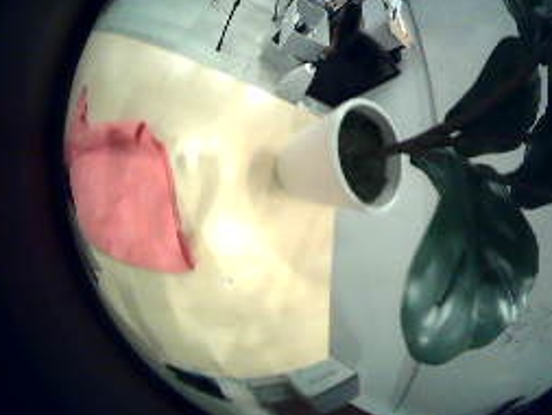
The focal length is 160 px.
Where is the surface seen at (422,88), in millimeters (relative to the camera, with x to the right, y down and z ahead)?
(727, -616, 459)

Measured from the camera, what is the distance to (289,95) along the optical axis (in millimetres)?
962

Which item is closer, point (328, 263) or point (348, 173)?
point (348, 173)

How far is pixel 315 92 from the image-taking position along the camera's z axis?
41.06 inches

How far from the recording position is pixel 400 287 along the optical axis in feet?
2.085

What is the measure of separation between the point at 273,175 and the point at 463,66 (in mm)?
983

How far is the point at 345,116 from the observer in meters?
0.234

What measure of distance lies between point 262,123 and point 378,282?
0.901 metres

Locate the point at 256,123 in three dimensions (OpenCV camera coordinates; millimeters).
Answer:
(-55, -177, 351)

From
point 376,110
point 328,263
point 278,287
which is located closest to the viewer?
point 376,110

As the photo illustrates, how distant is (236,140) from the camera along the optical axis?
34.4 cm

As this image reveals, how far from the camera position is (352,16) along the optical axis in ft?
1.833

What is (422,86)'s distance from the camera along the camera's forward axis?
45.6cm

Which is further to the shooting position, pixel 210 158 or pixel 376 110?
pixel 210 158

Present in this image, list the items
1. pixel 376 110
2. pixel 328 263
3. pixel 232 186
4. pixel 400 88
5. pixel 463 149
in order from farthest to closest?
1. pixel 400 88
2. pixel 328 263
3. pixel 232 186
4. pixel 376 110
5. pixel 463 149

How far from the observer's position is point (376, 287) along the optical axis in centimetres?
76.5

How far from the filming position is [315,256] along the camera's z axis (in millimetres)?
430

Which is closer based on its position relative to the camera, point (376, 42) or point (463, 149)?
point (463, 149)

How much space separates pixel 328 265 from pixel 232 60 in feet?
4.402

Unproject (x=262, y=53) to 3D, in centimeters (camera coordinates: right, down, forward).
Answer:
(-24.0, -112.1, 97.9)

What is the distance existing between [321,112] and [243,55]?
2.551ft

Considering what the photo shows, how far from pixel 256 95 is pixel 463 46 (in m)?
1.041

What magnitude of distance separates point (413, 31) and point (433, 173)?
135.4 cm
